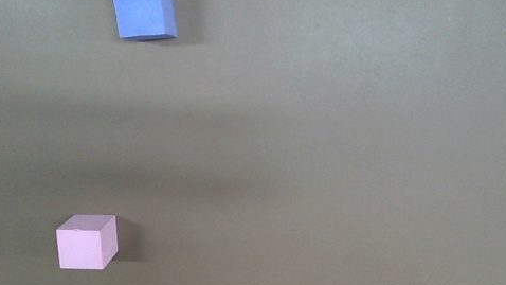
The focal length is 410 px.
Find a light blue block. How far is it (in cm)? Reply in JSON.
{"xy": [143, 3], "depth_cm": 48.9}
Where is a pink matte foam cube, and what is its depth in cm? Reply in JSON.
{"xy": [86, 238], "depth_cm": 56.0}
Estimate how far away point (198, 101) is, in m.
0.58
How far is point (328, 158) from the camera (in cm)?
59.5
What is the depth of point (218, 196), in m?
0.61
